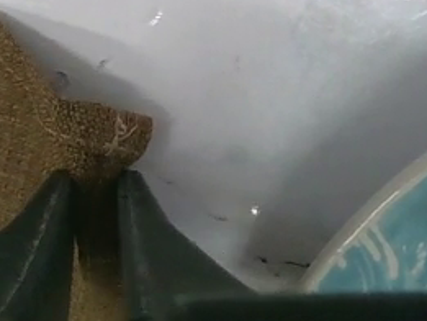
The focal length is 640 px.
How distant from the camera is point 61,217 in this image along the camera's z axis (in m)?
0.116

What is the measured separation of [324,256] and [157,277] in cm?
5.1

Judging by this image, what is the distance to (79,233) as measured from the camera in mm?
154

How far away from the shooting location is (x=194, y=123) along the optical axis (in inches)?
5.76

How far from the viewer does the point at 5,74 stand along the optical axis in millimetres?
142

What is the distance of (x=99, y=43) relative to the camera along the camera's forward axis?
13.9 cm

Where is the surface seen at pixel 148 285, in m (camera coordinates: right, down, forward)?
(-0.009, 0.016, 0.084)

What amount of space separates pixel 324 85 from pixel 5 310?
0.300ft

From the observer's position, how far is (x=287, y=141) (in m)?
0.148

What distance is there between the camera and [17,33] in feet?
0.453

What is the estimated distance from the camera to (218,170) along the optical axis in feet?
0.496

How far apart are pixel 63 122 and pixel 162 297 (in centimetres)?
7.4

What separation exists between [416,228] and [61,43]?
0.269 feet

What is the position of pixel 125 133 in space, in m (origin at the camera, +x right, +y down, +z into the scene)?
(-0.020, -0.006, 0.144)

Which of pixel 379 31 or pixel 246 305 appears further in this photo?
pixel 379 31

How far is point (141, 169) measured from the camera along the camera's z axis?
0.151 metres

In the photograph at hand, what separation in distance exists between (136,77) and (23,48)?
26 mm

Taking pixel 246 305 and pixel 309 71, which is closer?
pixel 246 305

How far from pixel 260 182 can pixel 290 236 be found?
0.61 inches

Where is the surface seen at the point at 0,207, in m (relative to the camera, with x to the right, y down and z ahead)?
(-0.053, 0.012, 0.155)
